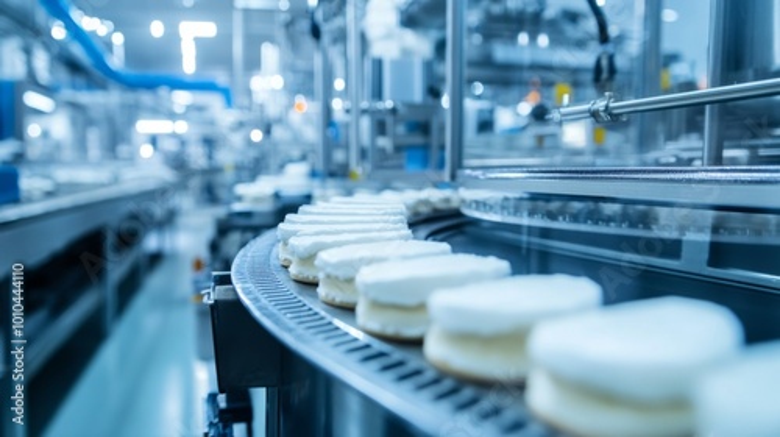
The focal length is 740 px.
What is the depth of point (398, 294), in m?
0.34
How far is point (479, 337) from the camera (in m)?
0.30
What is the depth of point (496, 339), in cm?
29.7
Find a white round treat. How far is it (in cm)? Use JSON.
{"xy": [638, 347], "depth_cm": 25.2}
